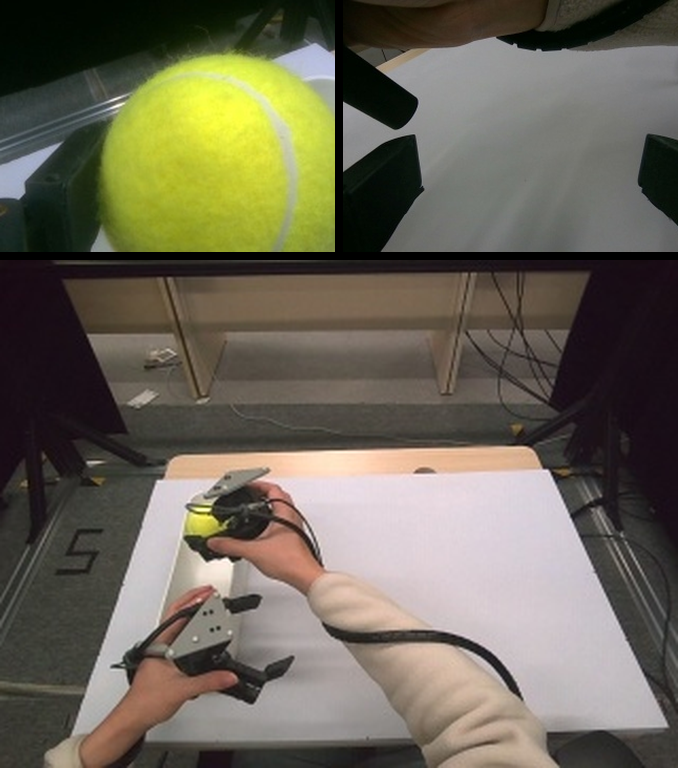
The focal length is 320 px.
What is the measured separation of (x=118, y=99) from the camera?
4.071 feet

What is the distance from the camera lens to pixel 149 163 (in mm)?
70

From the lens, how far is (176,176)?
6.7 centimetres

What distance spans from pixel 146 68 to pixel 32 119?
48.5cm

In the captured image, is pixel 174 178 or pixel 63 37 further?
pixel 63 37

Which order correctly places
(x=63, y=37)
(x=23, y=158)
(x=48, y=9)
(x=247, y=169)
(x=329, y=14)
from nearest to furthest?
(x=247, y=169), (x=23, y=158), (x=48, y=9), (x=63, y=37), (x=329, y=14)

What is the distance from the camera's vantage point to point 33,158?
28.9 cm

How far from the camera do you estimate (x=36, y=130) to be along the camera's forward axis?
3.866ft

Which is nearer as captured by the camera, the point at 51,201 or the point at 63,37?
the point at 51,201

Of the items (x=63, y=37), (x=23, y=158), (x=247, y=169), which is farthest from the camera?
(x=63, y=37)

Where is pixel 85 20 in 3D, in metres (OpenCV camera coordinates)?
(-0.261, -0.341, 1.053)

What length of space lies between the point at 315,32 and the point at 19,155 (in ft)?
4.271

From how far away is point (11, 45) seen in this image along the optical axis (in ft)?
3.353

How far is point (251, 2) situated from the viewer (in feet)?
4.162

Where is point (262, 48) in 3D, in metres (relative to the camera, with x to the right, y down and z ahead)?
(0.450, -0.365, 1.488)

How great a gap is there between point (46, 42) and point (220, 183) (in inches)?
43.67

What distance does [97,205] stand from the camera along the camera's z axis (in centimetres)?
8.2

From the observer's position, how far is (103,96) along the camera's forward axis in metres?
1.268

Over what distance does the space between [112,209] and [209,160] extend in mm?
27

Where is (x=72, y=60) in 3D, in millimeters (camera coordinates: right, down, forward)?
(-332, -231, 1157)

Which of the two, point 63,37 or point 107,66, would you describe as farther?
point 107,66

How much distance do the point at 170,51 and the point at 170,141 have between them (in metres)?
1.381
